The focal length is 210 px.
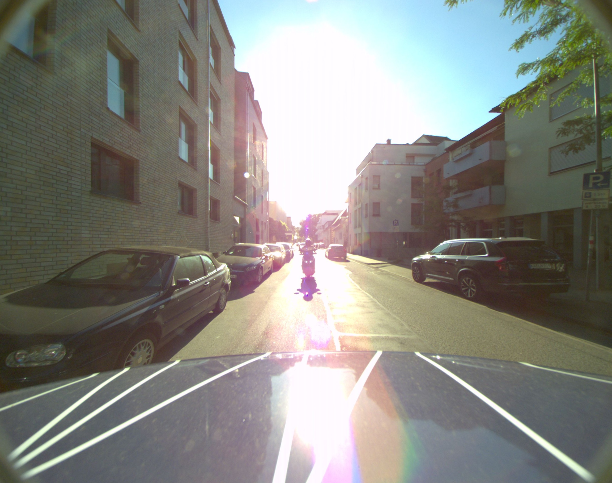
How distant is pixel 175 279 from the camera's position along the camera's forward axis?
10.7 feet

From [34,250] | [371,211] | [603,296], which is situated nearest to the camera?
[34,250]

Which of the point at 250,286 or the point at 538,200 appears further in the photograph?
the point at 538,200

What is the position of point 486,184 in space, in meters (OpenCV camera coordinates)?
(13.45, -4.45, 16.12)

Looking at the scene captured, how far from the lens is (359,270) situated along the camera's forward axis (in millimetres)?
13184

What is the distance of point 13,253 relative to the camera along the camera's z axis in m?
3.67

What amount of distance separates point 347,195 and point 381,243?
12.7m

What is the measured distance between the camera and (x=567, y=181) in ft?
33.9

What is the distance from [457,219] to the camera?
17.3 m

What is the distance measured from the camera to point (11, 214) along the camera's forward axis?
3.63 meters

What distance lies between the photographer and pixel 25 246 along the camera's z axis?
3814 mm

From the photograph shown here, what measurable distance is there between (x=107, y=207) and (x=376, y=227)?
21.7 metres

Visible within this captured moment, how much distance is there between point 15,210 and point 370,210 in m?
22.9

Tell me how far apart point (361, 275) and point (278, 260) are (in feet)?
15.8

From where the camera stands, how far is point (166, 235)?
7565mm

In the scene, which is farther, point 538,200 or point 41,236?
point 538,200

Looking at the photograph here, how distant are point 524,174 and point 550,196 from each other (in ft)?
6.46

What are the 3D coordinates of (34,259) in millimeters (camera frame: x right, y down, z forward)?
(-4987, 279, 3929)

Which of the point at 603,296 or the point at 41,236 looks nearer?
the point at 41,236

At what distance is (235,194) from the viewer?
17.2m

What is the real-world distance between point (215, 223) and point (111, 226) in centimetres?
605

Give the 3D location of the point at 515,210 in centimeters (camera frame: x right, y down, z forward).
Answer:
(1236, -200, 1274)

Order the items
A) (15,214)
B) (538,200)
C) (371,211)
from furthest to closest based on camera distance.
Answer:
(371,211)
(538,200)
(15,214)
